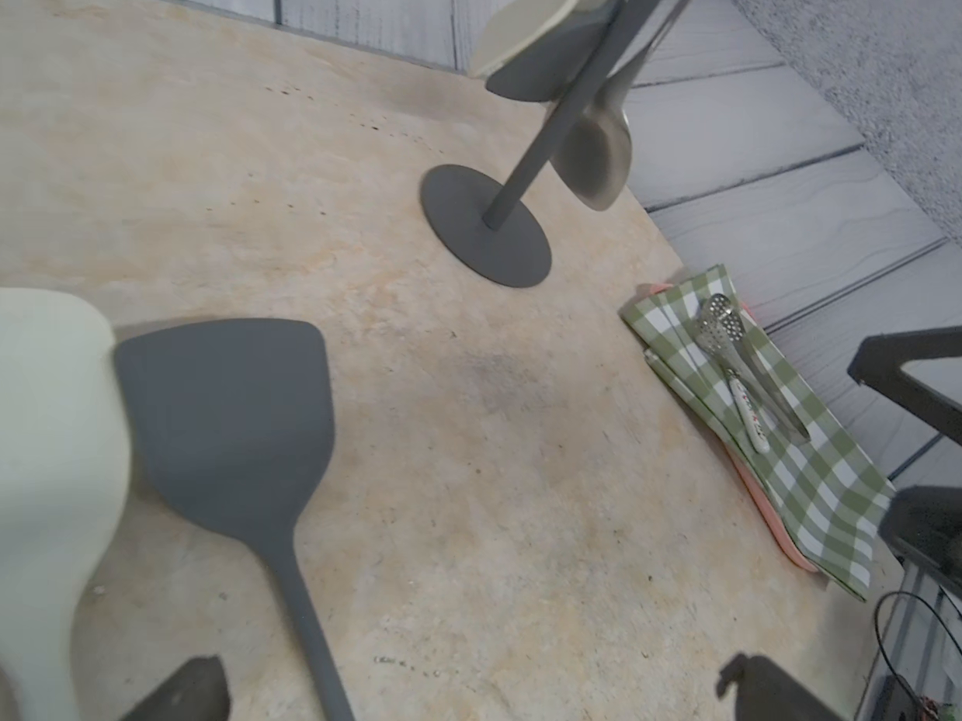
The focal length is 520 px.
To grasp the spatula seen at <224, 386>, the jaws have to slide left.
Centering the claw on the metal spoon seen at <602, 143> means moving it 11.3 centimeters right and 5.5 centimeters up.
